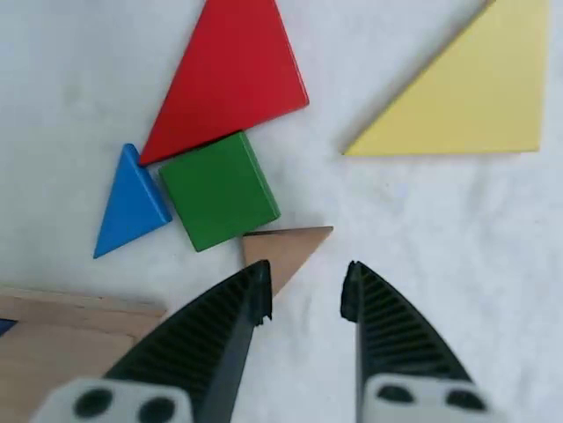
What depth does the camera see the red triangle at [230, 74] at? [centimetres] The camera is 14.6 cm from the red triangle at [230, 74].
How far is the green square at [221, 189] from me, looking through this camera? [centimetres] Around 15.3 cm.
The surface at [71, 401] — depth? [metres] The camera is 0.071 m from the surface at [71, 401].
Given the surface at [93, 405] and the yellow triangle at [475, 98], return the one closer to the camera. The surface at [93, 405] is in front.
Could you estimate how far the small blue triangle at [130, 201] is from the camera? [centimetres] Somewhere near 15.5 cm.
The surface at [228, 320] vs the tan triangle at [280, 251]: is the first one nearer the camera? yes
